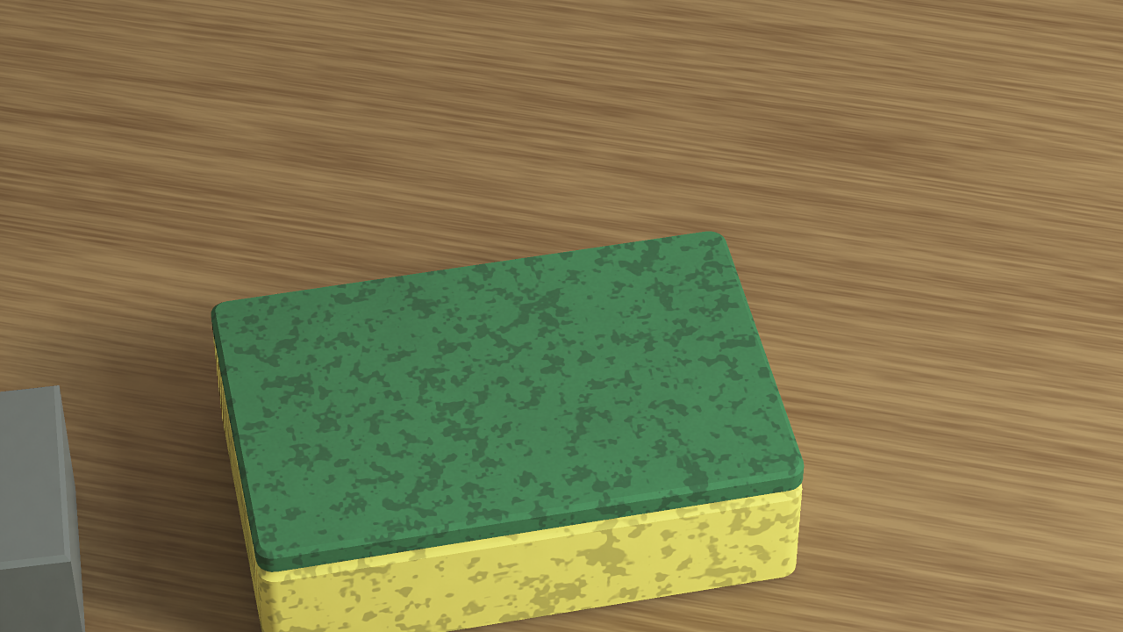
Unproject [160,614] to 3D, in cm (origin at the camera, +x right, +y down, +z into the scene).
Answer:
(-8.2, 6.1, 66.9)

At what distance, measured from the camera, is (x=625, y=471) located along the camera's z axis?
651 mm

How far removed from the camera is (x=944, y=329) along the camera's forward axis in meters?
0.726

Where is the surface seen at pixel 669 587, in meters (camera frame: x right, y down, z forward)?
(0.022, 0.056, 0.668)

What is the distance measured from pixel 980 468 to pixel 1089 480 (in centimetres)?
2.3

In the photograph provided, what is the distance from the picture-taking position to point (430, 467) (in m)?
0.652

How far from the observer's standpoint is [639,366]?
67.1 cm

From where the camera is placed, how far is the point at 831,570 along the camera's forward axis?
67.7cm

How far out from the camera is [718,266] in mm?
692

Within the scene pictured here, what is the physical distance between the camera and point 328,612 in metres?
0.651

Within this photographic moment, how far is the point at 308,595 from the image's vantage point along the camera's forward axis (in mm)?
646

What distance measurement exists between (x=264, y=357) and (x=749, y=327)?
101 millimetres

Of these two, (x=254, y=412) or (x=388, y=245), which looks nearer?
(x=254, y=412)

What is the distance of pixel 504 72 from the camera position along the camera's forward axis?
78.6 centimetres

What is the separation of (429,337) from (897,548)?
107mm

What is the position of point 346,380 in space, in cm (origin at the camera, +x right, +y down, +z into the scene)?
(-4.4, 1.3, 66.8)

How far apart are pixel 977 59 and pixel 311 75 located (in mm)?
161

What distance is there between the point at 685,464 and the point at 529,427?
0.108 feet

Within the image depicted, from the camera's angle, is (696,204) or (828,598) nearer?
(828,598)

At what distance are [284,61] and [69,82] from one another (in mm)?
52

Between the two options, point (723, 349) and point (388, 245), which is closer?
point (723, 349)
